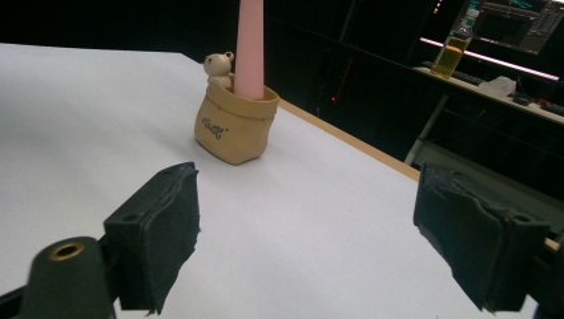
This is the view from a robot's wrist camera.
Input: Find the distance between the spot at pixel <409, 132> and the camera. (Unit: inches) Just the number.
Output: 63.6
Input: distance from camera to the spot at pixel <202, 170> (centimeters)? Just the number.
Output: 29.0
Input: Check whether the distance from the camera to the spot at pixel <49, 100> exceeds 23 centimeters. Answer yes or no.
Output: Yes.
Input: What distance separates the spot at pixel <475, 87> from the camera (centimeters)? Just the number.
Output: 112.0
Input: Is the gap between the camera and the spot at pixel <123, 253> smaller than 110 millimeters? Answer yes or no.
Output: Yes.
